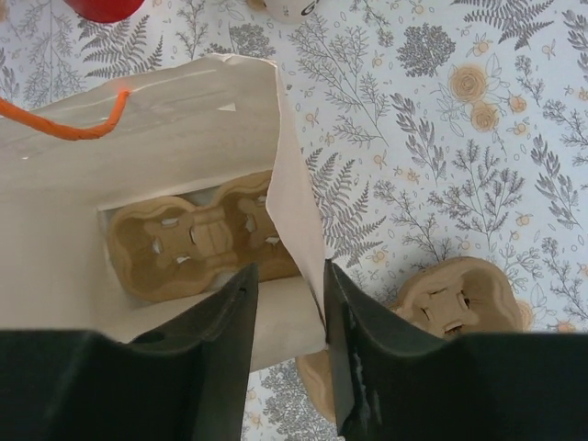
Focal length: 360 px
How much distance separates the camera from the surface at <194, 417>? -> approx. 6.5 centimetres
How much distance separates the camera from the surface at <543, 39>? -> approx. 38.7 centimetres
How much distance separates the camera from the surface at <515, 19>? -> approx. 38.8 centimetres
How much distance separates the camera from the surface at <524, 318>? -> approx. 39.3 centimetres
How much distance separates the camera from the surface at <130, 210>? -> approx. 35.0 centimetres
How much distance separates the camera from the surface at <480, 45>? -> approx. 39.0 centimetres
